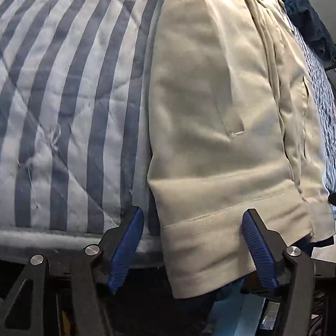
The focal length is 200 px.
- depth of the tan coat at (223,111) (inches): 6
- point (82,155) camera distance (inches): 5
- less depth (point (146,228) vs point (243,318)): point (146,228)
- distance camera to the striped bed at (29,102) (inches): 4
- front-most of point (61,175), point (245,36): point (61,175)
